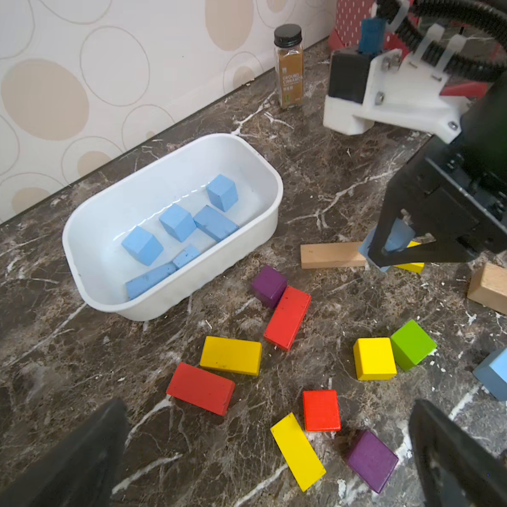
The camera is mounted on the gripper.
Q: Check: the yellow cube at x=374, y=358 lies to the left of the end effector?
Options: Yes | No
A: No
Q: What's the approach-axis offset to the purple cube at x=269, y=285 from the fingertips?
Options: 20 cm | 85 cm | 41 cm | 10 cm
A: 20 cm
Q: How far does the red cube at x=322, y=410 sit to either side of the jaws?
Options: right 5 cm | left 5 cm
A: right 5 cm
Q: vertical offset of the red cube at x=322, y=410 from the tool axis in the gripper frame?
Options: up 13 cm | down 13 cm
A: down 13 cm
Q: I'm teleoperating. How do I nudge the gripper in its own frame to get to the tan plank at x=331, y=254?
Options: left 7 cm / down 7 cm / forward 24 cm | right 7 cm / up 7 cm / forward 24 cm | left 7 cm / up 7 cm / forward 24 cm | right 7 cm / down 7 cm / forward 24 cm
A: right 7 cm / down 7 cm / forward 24 cm
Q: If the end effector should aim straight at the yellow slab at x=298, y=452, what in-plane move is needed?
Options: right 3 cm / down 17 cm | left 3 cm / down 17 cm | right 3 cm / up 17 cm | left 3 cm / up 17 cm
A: right 3 cm / down 17 cm
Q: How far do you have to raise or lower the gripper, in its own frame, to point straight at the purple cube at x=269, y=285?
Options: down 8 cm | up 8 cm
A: down 8 cm
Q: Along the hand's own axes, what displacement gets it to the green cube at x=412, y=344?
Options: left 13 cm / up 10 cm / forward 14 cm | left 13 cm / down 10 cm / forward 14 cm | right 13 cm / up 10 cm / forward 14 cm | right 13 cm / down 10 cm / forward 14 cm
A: right 13 cm / down 10 cm / forward 14 cm
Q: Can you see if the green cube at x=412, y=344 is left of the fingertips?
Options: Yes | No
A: No
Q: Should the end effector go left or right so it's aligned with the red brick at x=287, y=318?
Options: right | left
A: right
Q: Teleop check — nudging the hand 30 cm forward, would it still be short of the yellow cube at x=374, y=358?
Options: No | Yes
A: No
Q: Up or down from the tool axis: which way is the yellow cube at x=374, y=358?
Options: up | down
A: down
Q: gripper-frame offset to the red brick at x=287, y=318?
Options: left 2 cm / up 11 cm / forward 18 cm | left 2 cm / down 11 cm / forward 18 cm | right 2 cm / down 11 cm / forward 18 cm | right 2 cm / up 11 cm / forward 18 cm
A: right 2 cm / down 11 cm / forward 18 cm
